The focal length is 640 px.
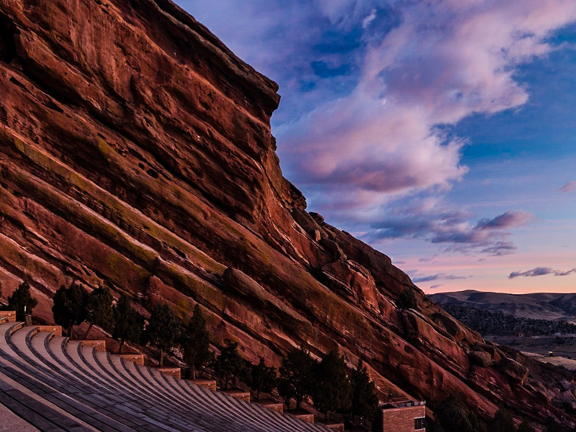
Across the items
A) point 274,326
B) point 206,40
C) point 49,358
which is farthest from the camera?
point 206,40

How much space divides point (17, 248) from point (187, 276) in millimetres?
10010

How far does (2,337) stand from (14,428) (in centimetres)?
1476

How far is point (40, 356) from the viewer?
1803cm

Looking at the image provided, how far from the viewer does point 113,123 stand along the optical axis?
49553mm

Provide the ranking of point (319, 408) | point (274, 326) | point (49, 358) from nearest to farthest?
point (49, 358)
point (319, 408)
point (274, 326)

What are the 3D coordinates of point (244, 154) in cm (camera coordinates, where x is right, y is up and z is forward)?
(-345, 505, 5370)

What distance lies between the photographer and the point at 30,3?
157ft

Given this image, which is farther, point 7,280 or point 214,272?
point 214,272

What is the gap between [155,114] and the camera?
5111 cm

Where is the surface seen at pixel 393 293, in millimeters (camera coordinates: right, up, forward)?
(11443, -8446, 68298)

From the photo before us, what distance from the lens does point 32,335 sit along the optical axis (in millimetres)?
27514

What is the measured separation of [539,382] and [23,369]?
53.5 m

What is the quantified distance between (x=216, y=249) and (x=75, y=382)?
36085mm

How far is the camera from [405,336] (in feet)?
169

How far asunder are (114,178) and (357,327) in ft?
67.9

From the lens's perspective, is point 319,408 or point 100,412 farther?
point 319,408

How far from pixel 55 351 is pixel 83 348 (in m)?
8.30

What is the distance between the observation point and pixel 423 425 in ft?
132

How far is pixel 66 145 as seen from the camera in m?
47.0

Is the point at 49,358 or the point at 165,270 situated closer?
the point at 49,358

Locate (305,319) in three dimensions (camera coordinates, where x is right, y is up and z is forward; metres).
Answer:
(1.38, -7.60, 47.15)

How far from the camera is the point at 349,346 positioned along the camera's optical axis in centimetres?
4793
